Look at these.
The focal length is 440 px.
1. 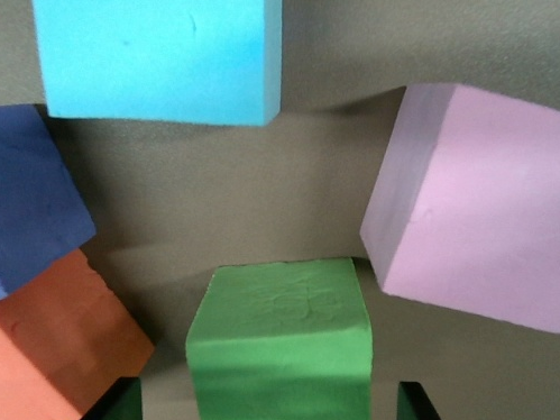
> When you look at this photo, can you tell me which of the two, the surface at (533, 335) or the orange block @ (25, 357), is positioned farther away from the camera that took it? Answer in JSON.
{"estimate": "surface at (533, 335)"}
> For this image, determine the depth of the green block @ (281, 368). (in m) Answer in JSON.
{"estimate_m": 0.138}
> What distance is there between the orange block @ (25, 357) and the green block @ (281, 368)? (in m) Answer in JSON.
{"estimate_m": 0.086}
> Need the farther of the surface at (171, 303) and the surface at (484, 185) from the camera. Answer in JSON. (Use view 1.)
{"estimate": "surface at (171, 303)"}
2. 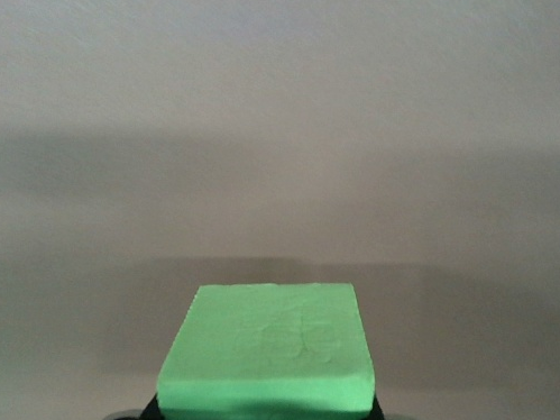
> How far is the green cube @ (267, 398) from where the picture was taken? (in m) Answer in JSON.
{"estimate_m": 0.117}
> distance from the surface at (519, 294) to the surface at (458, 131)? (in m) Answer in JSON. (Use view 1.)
{"estimate_m": 0.053}
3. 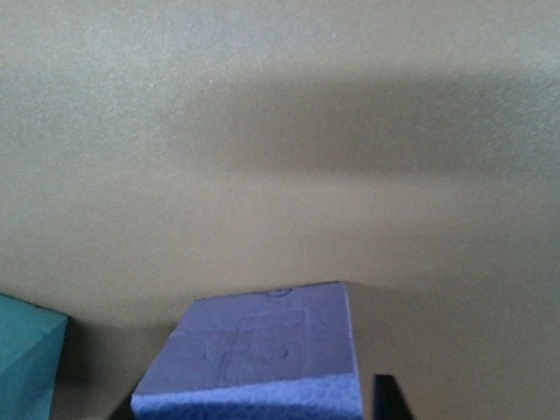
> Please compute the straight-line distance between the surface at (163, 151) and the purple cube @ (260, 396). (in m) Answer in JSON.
{"estimate_m": 0.090}
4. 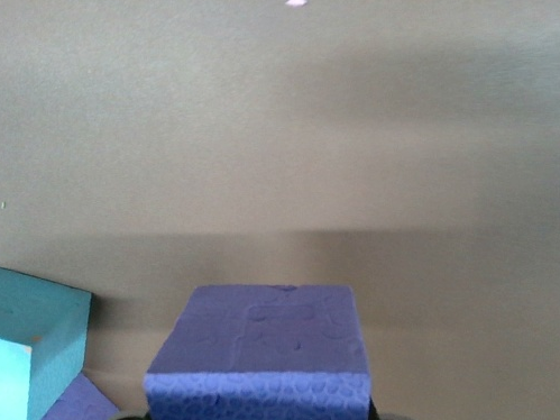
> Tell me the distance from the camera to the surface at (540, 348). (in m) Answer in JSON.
{"estimate_m": 0.251}
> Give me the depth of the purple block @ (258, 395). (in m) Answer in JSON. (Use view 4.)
{"estimate_m": 0.113}
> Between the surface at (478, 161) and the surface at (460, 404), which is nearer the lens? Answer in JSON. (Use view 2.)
{"estimate": "surface at (478, 161)"}
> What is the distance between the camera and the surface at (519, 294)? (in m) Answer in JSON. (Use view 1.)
{"estimate_m": 0.125}
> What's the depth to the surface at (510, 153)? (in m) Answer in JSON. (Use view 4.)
{"estimate_m": 0.221}
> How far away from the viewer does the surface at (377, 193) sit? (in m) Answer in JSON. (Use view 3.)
{"estimate_m": 0.153}
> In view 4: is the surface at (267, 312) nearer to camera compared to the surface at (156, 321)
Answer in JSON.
{"estimate": true}
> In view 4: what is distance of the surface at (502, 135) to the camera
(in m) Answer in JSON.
{"estimate_m": 0.219}
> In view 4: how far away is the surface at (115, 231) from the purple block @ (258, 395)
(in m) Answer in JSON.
{"estimate_m": 0.170}
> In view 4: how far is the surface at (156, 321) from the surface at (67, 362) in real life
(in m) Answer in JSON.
{"estimate_m": 0.055}
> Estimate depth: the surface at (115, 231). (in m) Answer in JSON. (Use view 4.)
{"estimate_m": 0.253}
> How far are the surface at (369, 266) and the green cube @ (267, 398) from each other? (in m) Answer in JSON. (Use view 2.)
{"estimate_m": 0.113}
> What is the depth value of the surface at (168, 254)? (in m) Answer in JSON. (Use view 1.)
{"estimate_m": 0.194}
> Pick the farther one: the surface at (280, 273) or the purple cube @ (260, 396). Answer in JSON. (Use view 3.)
{"estimate": "surface at (280, 273)"}
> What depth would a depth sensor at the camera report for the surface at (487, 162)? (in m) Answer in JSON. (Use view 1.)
{"estimate_m": 0.116}
